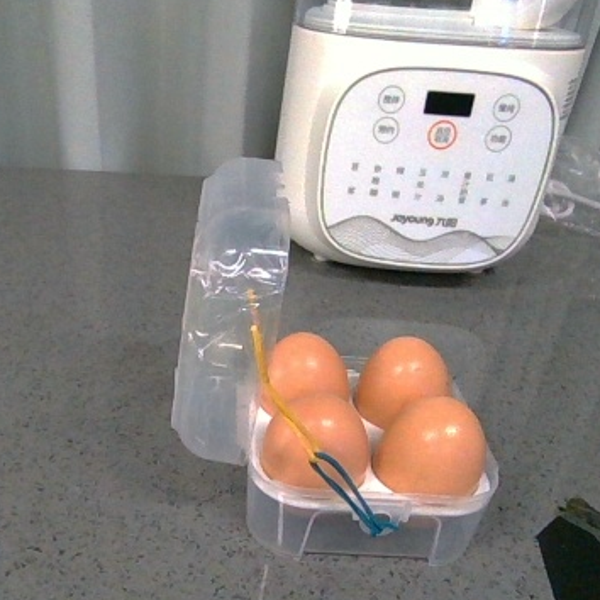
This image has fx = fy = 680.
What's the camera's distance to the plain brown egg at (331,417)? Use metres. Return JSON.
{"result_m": 0.266}
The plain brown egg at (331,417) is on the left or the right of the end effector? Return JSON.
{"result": "right"}
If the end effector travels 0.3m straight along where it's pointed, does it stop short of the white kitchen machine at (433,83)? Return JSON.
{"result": true}
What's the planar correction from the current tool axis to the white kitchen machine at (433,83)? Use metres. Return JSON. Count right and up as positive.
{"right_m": 0.137, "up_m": 0.019}
